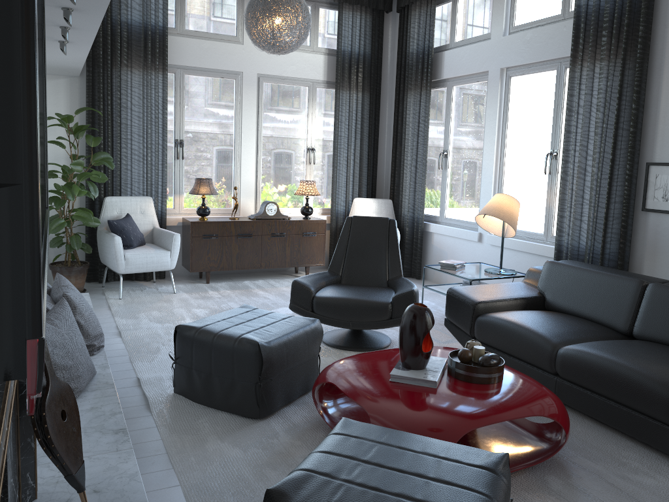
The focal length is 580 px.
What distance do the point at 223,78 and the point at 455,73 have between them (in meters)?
2.31

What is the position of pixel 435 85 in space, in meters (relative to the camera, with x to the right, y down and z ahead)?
(1.05, -1.48, 6.03)

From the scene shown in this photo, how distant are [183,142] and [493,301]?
3.54 meters

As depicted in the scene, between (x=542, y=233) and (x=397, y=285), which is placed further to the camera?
(x=542, y=233)

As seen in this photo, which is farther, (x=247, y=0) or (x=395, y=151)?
(x=395, y=151)

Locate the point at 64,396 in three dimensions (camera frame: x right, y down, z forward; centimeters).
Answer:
(-79, 50, 170)

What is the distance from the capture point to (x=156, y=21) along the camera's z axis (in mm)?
5379

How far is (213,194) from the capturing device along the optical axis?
215 inches

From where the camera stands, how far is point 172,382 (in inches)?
122

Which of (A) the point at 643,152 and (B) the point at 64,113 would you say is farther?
(B) the point at 64,113

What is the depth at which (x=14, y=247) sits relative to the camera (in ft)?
1.48

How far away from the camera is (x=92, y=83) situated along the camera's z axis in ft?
17.1

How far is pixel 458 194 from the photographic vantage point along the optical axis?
5754 mm

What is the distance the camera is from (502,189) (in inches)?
204

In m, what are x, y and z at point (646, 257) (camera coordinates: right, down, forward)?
(2.10, 0.20, 3.89)

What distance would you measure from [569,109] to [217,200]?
3.45m

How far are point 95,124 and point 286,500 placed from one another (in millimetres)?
4646

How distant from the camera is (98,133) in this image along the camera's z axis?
207 inches

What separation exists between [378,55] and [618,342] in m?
4.43

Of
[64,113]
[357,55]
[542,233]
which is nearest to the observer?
[542,233]

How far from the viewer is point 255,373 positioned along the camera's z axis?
267cm

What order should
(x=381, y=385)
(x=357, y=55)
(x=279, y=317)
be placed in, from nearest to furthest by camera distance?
(x=381, y=385) < (x=279, y=317) < (x=357, y=55)

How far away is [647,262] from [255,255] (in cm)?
340
